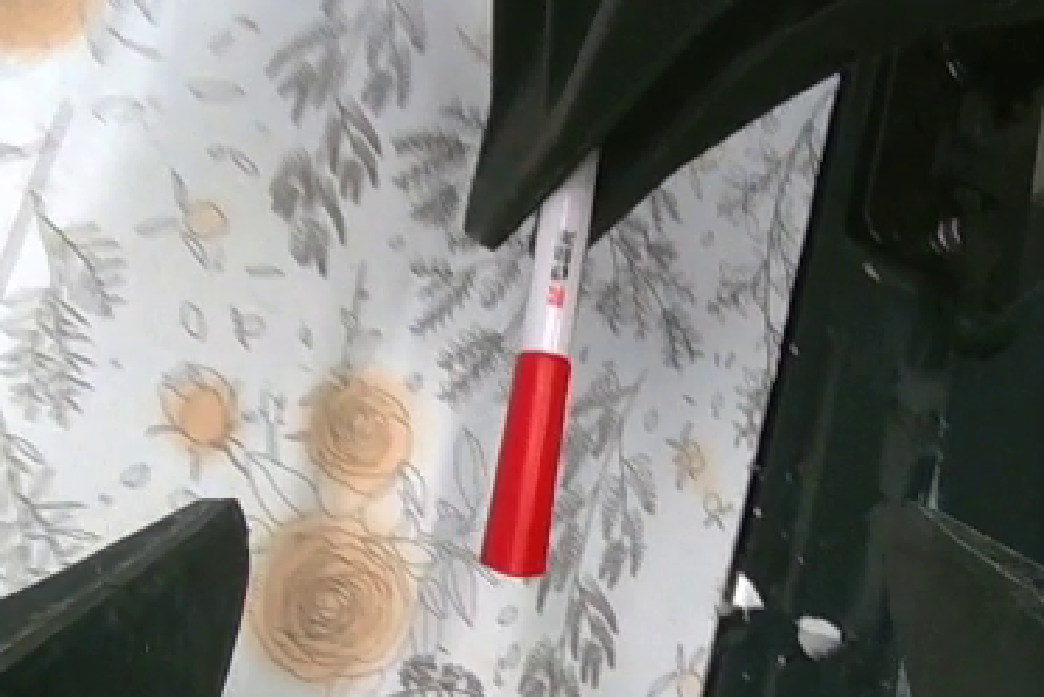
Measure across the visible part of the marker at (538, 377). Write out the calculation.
Real size ≈ 7.4 cm
Opposite edges: (512, 575), (564, 187)
Size in pixels = √((564 - 512)² + (575 - 187)²) = 391 px
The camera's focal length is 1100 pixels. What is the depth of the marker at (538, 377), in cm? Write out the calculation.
Distance = focal length · real size / size in pixels = 1100 · 7.4 / 391 = 20.8 cm
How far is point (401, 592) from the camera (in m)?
0.275
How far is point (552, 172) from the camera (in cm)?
20.7
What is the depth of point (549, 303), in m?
0.209
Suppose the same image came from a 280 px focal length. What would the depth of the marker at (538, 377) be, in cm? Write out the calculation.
Distance = focal length · real size / size in pixels = 280 · 7.4 / 391 = 5.3 cm
